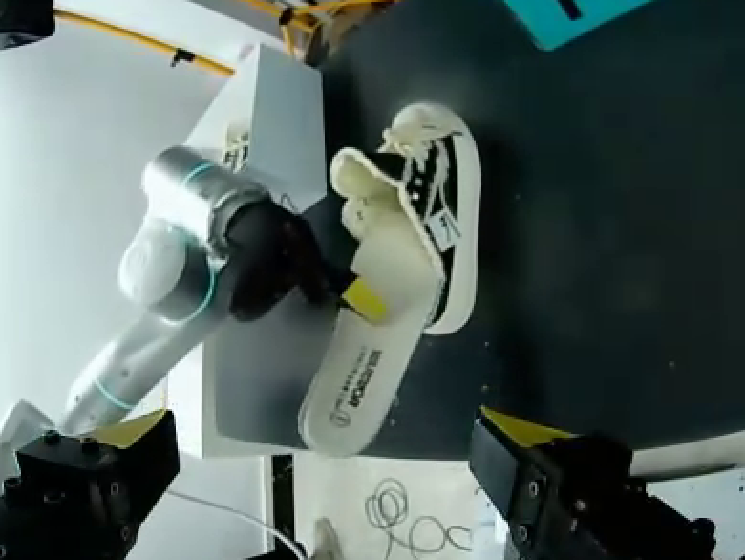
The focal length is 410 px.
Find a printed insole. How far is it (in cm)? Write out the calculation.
Pixel: (352, 390)
Opposite edges: (337, 323), (413, 349)
Size in pixels = sqrt((413 - 337)^2 + (349 - 323)^2) = 80 px
Physical size ≈ 6.8 cm
Distance from the camera = focal length * physical size / size in pixels = 410 * 6.8 / 80 = 34.9 cm
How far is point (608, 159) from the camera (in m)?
0.281
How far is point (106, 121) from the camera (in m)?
1.577
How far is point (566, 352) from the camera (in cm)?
29.2
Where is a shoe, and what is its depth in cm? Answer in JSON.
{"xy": [425, 171], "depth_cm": 37.0}
